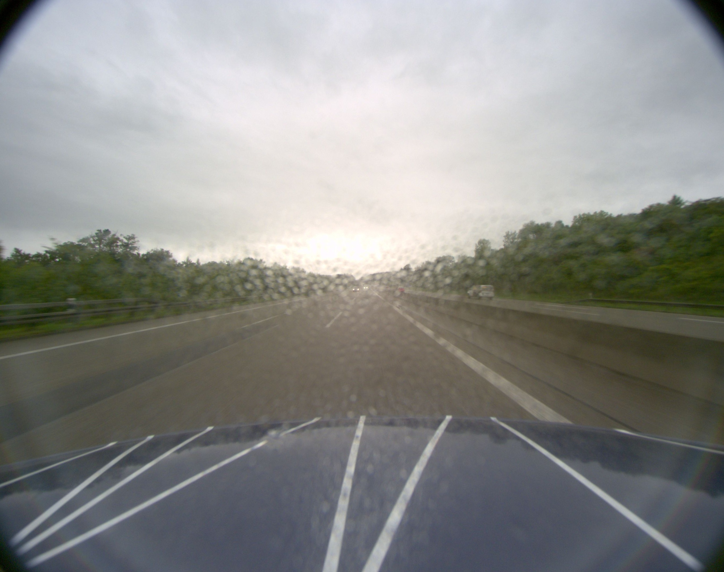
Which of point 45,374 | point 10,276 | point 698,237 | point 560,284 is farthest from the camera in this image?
point 560,284

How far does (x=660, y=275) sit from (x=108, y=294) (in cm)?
4662

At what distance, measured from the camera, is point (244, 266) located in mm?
38220

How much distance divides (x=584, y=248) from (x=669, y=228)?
867 centimetres

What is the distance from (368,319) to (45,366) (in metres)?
9.93

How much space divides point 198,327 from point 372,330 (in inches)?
320

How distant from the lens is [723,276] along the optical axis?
65.3 feet

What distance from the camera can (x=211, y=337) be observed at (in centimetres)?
905

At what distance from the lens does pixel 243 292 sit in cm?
3803

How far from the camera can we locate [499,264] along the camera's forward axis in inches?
2339

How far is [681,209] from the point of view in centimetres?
3170

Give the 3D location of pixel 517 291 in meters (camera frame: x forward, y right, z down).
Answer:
(44.70, 27.02, 0.39)

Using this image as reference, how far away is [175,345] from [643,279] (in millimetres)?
38145

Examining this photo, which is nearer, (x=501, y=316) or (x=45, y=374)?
(x=45, y=374)

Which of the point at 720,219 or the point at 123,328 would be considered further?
the point at 720,219

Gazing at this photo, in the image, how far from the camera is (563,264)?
37.5m

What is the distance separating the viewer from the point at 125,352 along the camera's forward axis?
7.21 meters

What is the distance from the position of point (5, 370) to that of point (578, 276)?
4602cm

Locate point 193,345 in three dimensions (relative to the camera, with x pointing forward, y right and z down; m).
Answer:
(7.82, -5.24, 1.74)

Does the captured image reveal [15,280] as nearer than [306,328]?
No

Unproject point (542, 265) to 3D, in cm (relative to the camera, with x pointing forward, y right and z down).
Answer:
(4269, 3008, -396)

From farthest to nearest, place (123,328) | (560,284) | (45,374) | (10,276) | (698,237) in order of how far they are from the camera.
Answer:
(560,284) > (698,237) > (10,276) > (123,328) > (45,374)

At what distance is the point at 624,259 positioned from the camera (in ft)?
90.4
